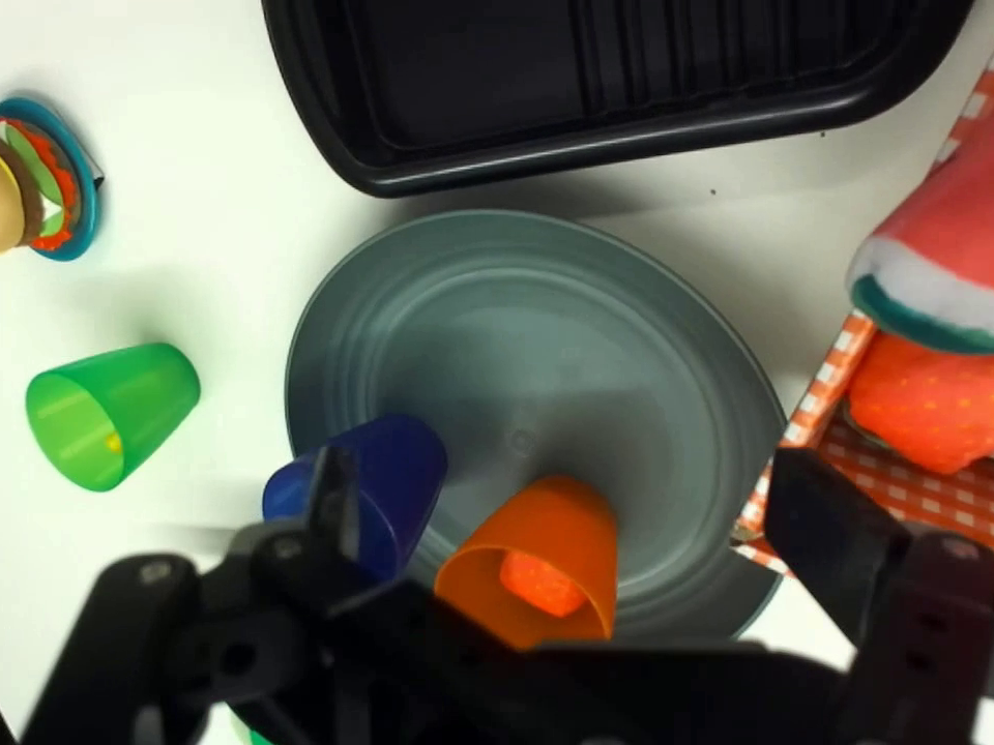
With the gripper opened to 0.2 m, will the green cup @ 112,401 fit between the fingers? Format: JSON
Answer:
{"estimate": true}
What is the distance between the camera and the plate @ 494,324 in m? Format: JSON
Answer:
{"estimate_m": 0.367}
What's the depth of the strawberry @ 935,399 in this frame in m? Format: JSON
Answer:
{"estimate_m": 0.242}
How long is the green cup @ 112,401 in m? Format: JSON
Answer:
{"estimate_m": 0.101}
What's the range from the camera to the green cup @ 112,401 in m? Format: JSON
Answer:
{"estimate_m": 0.424}
